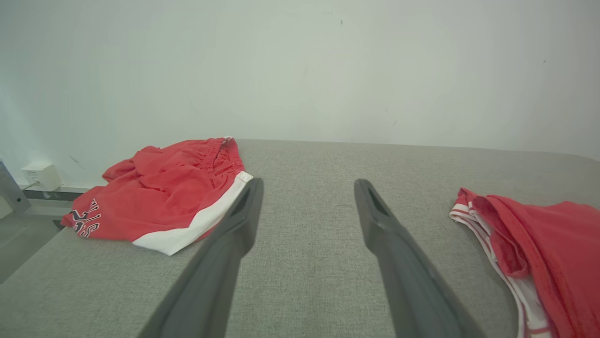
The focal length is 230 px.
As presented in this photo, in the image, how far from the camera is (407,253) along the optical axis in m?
0.07

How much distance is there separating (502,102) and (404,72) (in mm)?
303

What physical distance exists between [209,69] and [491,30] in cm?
71.8

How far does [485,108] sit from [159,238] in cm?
81.9

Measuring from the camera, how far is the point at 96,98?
0.62 meters

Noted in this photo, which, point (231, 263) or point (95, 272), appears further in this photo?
point (95, 272)

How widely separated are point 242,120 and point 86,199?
0.43 metres

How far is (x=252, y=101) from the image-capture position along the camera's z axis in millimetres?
624

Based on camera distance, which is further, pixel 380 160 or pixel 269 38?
pixel 269 38

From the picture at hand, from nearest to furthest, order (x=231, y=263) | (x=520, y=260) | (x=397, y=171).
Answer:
(x=231, y=263) → (x=520, y=260) → (x=397, y=171)

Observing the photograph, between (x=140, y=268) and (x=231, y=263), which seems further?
(x=140, y=268)

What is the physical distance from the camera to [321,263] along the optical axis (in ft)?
0.74

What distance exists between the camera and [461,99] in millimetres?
611

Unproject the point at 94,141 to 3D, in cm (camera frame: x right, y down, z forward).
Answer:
(-64.9, -11.7, 68.7)

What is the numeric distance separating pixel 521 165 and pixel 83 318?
0.67 m

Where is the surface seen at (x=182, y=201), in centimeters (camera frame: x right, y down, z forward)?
(-14.8, 2.8, 28.2)

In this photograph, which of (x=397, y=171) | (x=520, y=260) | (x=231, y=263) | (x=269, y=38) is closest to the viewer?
(x=231, y=263)

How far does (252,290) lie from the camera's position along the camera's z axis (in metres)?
0.21

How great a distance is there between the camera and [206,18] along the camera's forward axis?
1.746 ft

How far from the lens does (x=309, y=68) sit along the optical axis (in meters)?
0.58

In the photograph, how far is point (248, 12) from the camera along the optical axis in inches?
20.75

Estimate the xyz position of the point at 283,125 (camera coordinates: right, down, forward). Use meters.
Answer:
(-0.048, -0.154, 0.655)

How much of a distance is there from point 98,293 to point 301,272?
191 millimetres
